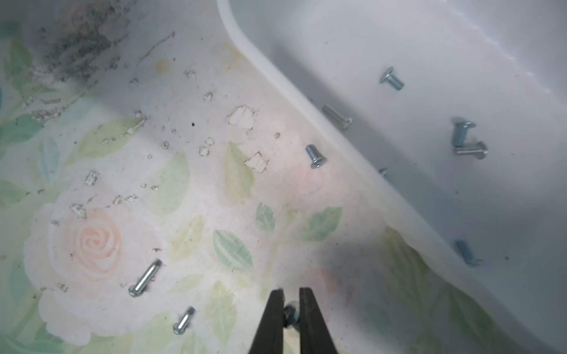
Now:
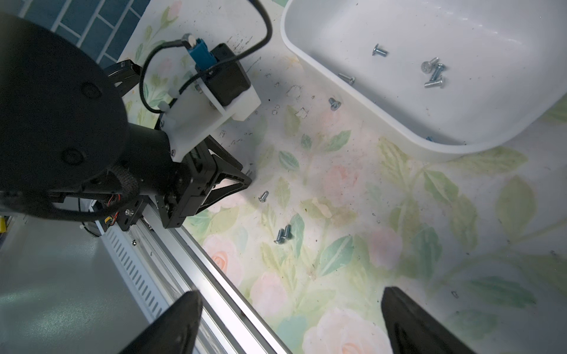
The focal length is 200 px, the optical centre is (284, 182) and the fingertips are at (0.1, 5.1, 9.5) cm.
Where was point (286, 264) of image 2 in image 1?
out of view
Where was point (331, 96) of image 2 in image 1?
[311, 142]
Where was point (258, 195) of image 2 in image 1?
[173, 313]
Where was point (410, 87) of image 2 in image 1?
[435, 150]
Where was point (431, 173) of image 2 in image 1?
[458, 294]
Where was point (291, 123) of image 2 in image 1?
[238, 179]
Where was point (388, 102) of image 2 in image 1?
[401, 172]
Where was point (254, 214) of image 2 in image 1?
[166, 350]
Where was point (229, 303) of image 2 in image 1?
out of view
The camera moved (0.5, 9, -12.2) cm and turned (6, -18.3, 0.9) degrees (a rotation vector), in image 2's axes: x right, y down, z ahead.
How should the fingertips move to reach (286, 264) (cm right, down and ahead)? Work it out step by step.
Match in image 1: out of view, so can't triangulate
Depth ≈ 24.5 cm
Right of the camera ≈ 0.2 cm
Down from the camera ≈ 9.4 cm
From the fingertips = (right, down, depth) − fingertips = (0.2, 9.4, 24.5) − (0.1, 5.1, 9.5) = (0.1, 4.3, 15.0) cm
Between the fingers? no
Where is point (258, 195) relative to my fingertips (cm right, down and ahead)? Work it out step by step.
Match in image 1: (173, 313)
Lens distortion: small
With the camera's turn undone = (173, 313) rotated by (-6, 18.3, -0.9) degrees = (243, 329)
Shift in y = 329 − 195 = 134 px
Pixels from centre = 329 − 182 = 147 px
Depth = (focal length × move down − pixels from centre × move ahead) / shift = (200 × 9 − 147 × (-12.2)) / 134 = (1800 − (-1793.4)) / 134 = 3593.4 / 134 = 26.8 cm
Right of the camera ≈ -3.6 cm
Down from the camera ≈ 1.6 cm
From the fingertips = (right, down, depth) − fingertips = (-3.6, 1.6, 26.8) − (0.1, 5.1, 9.5) = (-3.7, -3.5, 17.3) cm
Between the fingers? no
